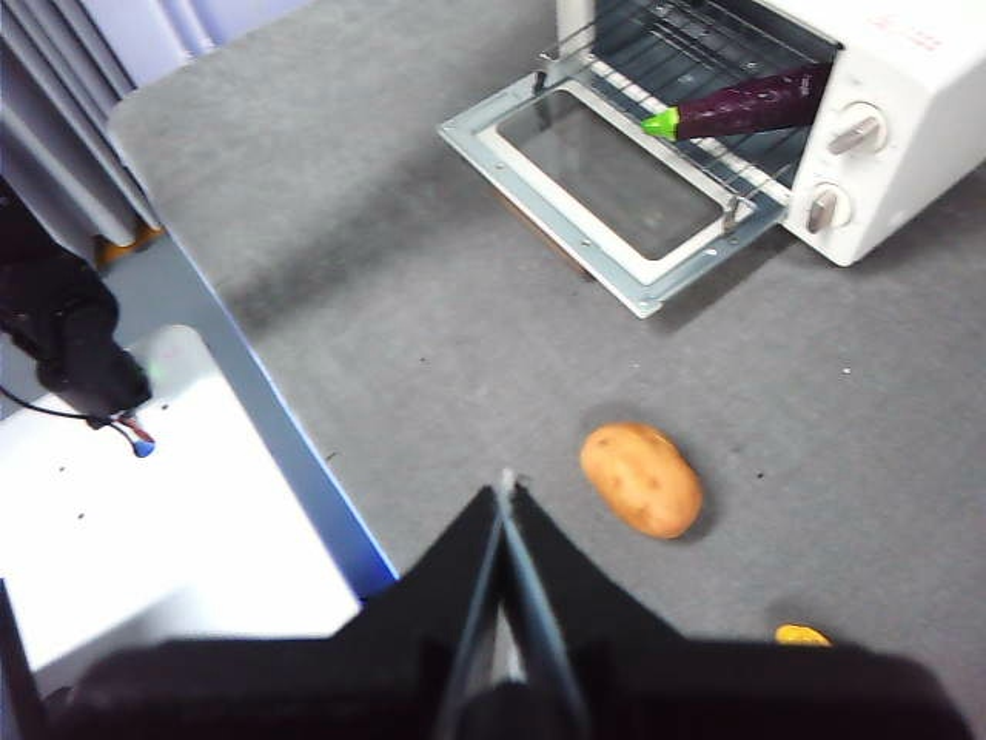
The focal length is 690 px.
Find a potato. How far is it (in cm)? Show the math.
Position in the image: (638, 470)
Edge pixels: (603, 425), (685, 531)
Span in pixels = sqrt((685 - 603)^2 + (531 - 425)^2) = 134 px
True span ≈ 9.0 cm
Distance = focal length * true span / span in pixels = 690 * 9.0 / 134 = 46.3 cm
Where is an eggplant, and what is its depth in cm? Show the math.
Position in the image: (781, 100)
Edge pixels: (734, 85), (746, 133)
Span in pixels = sqrt((746 - 734)^2 + (133 - 85)^2) = 49 px
True span ≈ 3.8 cm
Distance = focal length * true span / span in pixels = 690 * 3.8 / 49 = 53.5 cm
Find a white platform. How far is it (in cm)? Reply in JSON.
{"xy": [187, 540], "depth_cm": 52.3}
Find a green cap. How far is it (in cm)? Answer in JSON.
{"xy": [663, 124], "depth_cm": 56.2}
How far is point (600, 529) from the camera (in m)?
0.501
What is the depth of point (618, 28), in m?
0.724
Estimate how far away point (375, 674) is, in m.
0.054
